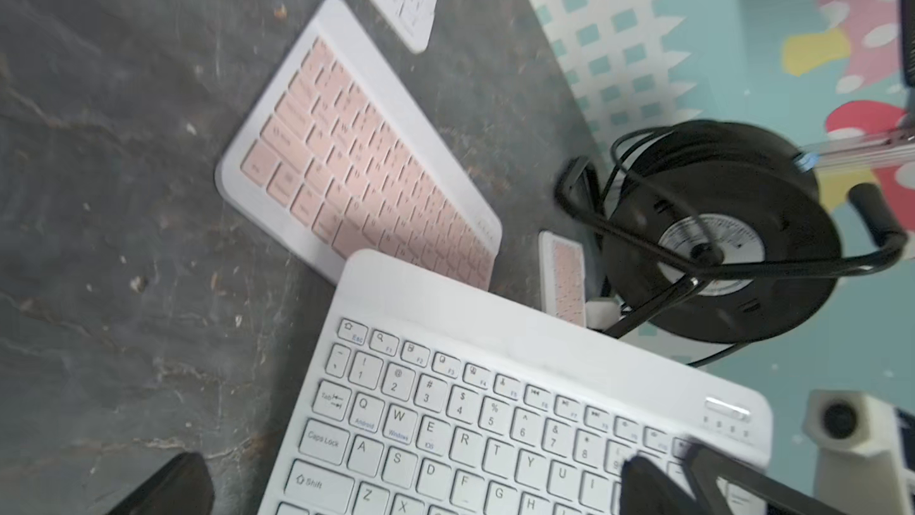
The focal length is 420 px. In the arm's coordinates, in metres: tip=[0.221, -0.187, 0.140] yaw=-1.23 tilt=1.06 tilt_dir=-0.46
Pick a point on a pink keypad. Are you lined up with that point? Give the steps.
Pink keypad: at (331, 159)
Spot straight below the gripper: (160, 410)
Offset right in the picture ≈ 0.080 m
Offset up in the picture ≈ 0.123 m
Picture right, in the arm's axes = (cos(yaw), sin(yaw)) = (cos(-1.23), sin(-1.23)) = (0.334, -0.942)
Picture up, in the arm's axes = (-sin(yaw), cos(yaw)) = (0.942, 0.334)
Move = offset right × picture right + offset up × picture up = 0.080 × (0.334, -0.942) + 0.123 × (0.942, 0.334) = (0.143, -0.034) m
Target = tip + move = (0.221, -0.187) + (0.143, -0.034) = (0.364, -0.221) m
Distance to move = √(0.143² + (-0.034)²) = 0.147 m
Lined up (within 0.02 m)? 0.147 ≥ 0.02, so no
